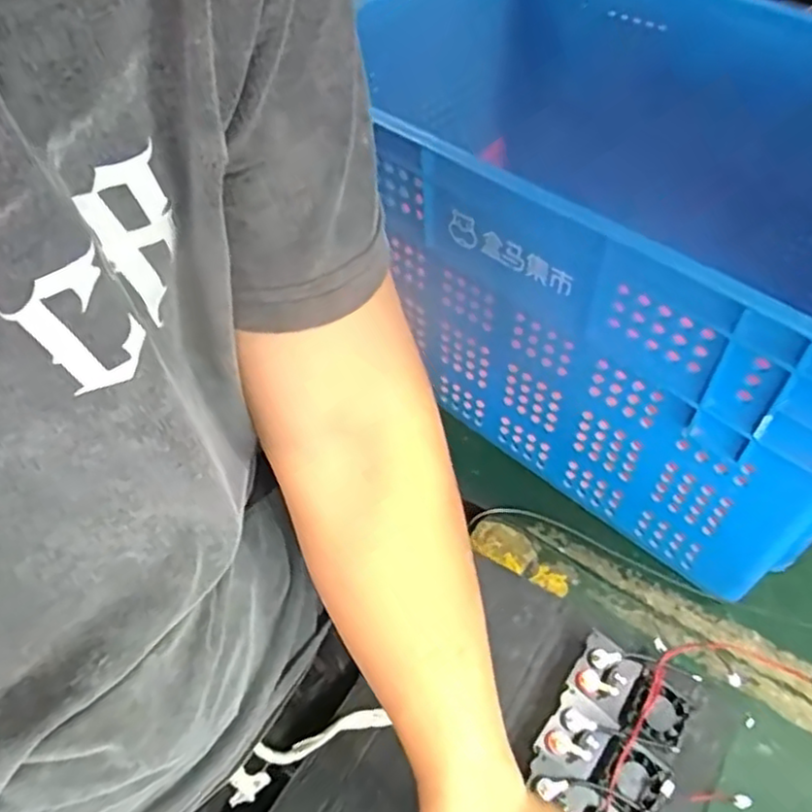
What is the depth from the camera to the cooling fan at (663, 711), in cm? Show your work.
Edges: (664, 683), (641, 741)
Real size across the view ≈ 4.6 cm
Size in pixels = √((664 − 641)² + (741 − 683)²) = 62 px
Focal length ≈ 680 px
Depth = focal length × real size / size in pixels = 680 × 4.6 / 62 = 50.5 cm
